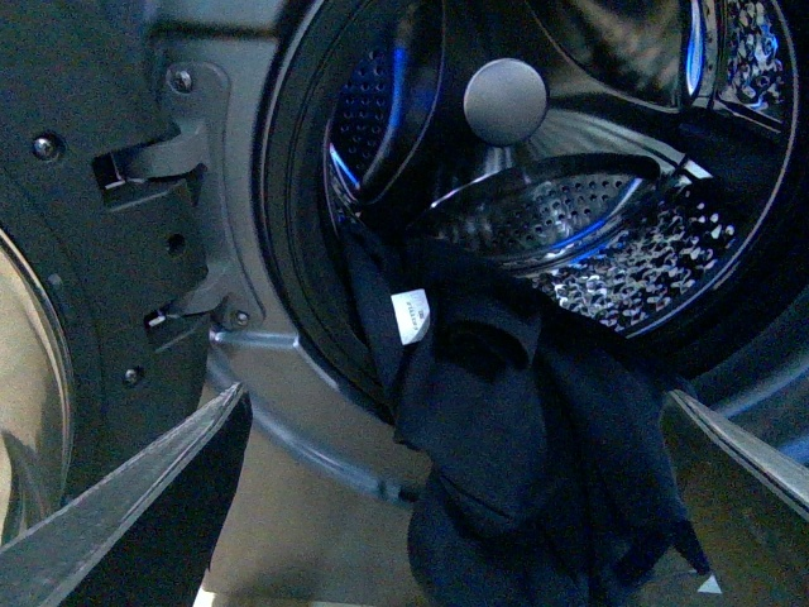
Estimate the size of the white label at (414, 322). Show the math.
Physical size: about 3.7 cm
Edge pixels: (407, 290), (419, 341)
Size in pixels = sqrt((419 - 407)^2 + (341 - 290)^2) = 52 px
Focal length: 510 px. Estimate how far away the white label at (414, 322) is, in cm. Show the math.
Distance = focal length * physical size / size in pixels = 510 * 3.7 / 52 = 36.3 cm
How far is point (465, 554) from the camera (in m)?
0.331
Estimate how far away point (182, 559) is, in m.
0.077
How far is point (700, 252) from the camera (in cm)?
61.4
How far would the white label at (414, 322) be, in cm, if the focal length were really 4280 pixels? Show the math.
Distance = focal length * physical size / size in pixels = 4280 * 3.7 / 52 = 304.5 cm
